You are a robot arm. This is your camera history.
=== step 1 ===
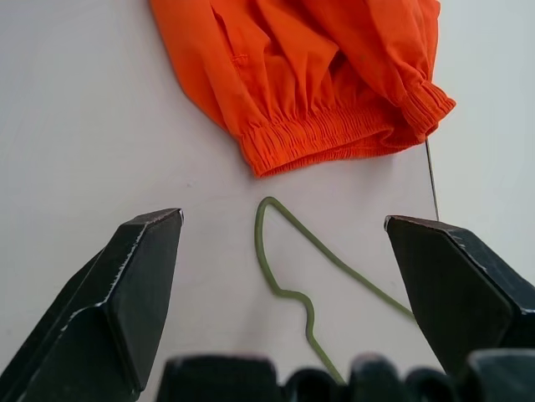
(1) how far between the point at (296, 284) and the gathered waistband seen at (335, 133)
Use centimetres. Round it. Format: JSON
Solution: {"answer_cm": 9}
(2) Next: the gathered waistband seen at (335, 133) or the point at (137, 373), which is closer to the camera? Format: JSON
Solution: {"answer": "point at (137, 373)"}
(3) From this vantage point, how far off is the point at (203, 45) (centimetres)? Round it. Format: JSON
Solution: {"answer_cm": 17}
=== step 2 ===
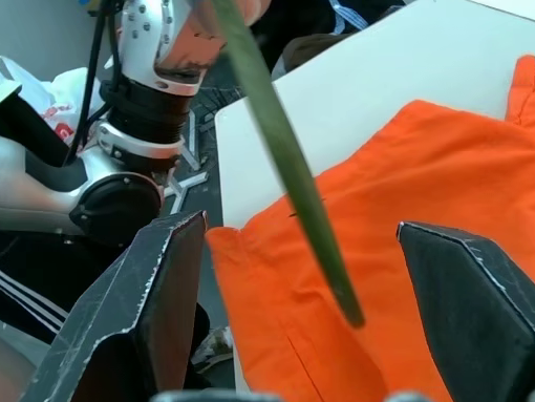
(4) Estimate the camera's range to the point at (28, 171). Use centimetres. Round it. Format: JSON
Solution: {"answer_cm": 30}
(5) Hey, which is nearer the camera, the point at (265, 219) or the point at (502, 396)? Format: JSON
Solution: {"answer": "point at (502, 396)"}
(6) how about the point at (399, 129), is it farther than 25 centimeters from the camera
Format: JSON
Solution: {"answer": true}
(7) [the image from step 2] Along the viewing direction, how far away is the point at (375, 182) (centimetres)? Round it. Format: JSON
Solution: {"answer_cm": 35}
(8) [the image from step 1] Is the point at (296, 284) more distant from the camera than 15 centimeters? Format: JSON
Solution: {"answer": true}
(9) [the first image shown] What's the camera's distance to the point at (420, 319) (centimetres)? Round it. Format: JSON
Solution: {"answer_cm": 8}
